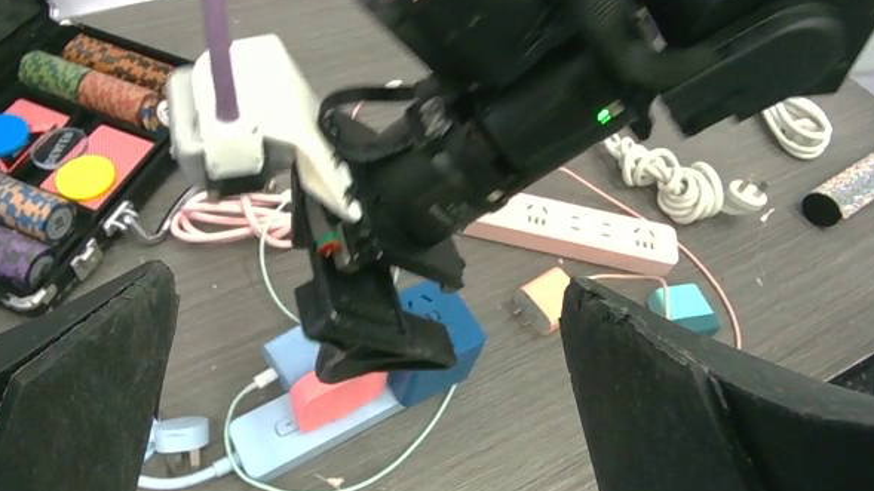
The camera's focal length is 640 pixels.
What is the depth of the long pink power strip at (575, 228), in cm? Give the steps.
Actual span ≈ 4.8 cm
Edges: (569, 257), (580, 206)
Span in the image = √((580 - 569)² + (257 - 206)²) = 52 px
Distance from the camera = focal length · actual span / span in the image = 640 · 4.8 / 52 = 59.1 cm
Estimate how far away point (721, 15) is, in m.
0.205
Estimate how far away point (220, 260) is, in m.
0.555
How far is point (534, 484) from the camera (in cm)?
46.0
